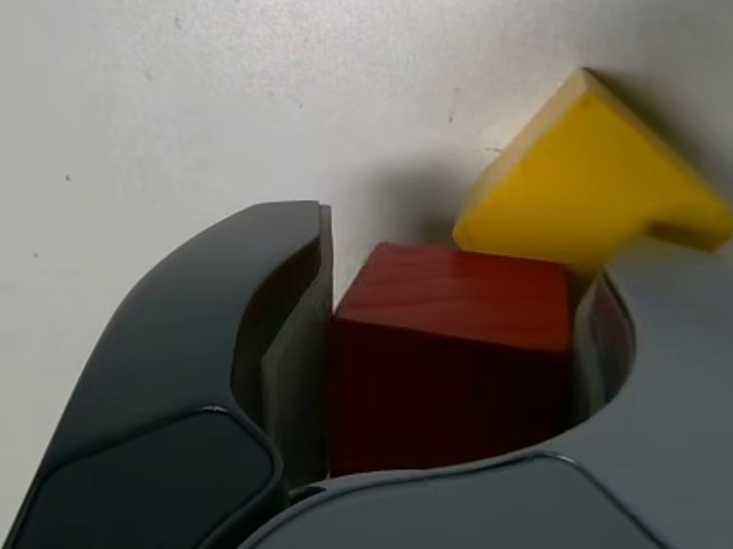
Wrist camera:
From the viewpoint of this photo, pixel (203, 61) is 17.8cm away.
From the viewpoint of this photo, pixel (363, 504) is 6.3cm away.
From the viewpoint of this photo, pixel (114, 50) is 18.4cm away.
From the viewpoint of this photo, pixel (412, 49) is 16.5cm away.
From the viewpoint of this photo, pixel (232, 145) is 18.6cm away.
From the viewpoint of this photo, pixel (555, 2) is 15.4cm away.
